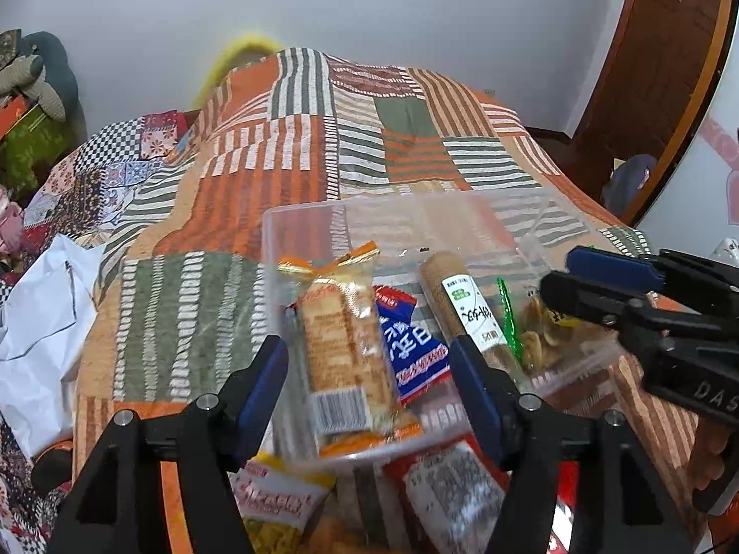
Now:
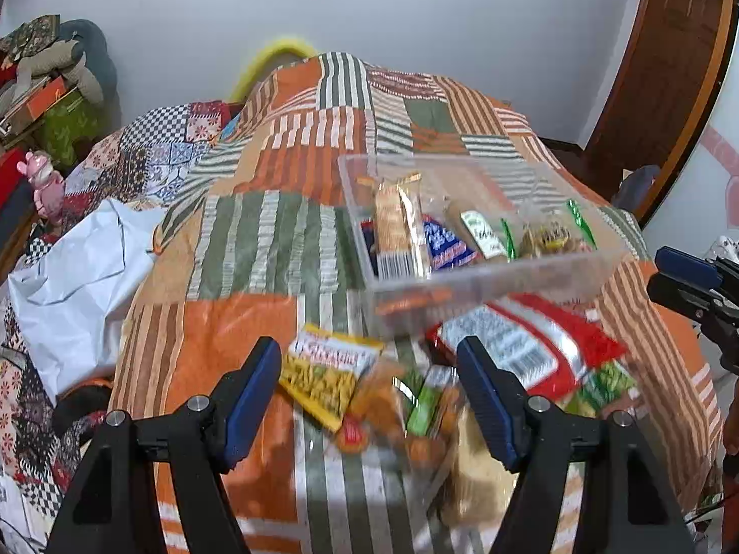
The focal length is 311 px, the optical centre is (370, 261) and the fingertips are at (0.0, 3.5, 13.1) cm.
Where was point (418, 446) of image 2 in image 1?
out of view
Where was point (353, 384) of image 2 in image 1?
[295, 543]
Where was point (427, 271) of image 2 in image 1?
[386, 414]
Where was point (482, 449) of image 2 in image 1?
out of view
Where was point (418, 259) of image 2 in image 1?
[371, 399]
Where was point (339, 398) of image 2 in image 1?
out of view
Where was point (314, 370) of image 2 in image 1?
[248, 523]
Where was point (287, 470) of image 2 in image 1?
out of view
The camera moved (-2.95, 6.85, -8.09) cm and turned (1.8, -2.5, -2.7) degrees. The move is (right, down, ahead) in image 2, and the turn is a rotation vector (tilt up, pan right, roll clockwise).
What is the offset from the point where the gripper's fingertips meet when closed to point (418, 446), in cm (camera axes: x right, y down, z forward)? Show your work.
Match in image 1: out of view, so can't triangulate
Estimated depth ≈ 13.6 cm
Right of the camera ≈ 2.4 cm
Down from the camera ≈ 9.4 cm
From the fingertips = (right, down, depth) - fingertips = (2.4, 9.4, 13.6) - (0.0, 3.5, 13.1) = (2.4, 5.9, 0.5) cm
Between the fingers? no
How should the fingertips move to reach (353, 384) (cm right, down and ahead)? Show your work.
Match in image 1: (295, 543)
Lens distortion: too large to triangulate
Estimated depth ≈ 18.2 cm
Right of the camera ≈ -1.1 cm
Down from the camera ≈ 7.7 cm
From the fingertips = (right, down, depth) - fingertips = (-1.1, 7.7, 18.2) - (0.0, 3.5, 13.1) = (-1.1, 4.2, 5.1) cm
Between the fingers? no
